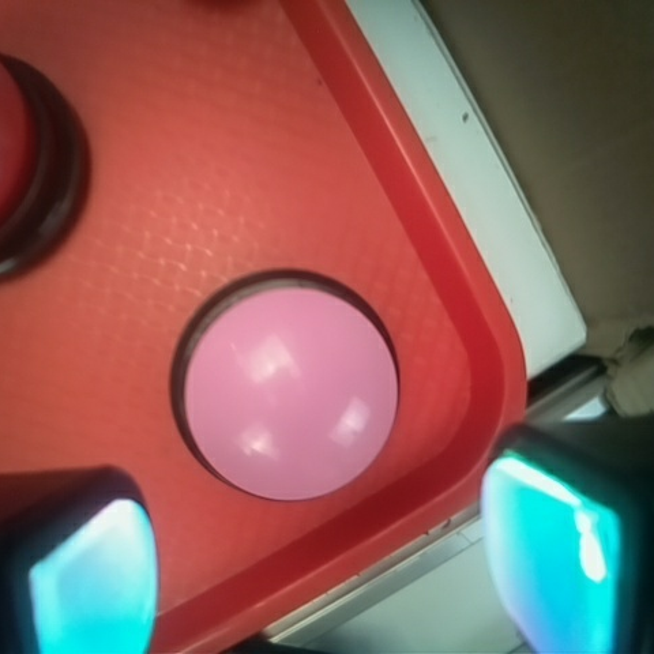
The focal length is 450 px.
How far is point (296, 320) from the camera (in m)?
0.146
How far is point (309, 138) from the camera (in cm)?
18.1
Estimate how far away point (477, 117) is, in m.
0.195
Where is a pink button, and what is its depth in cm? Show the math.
Pixel: (289, 386)
Edges: (285, 271), (285, 500)
Size in the image = 500 - 271 = 229 px
Real size ~ 7.8 cm
Distance from the camera = focal length * real size / size in the image = 450 * 7.8 / 229 = 15.3 cm
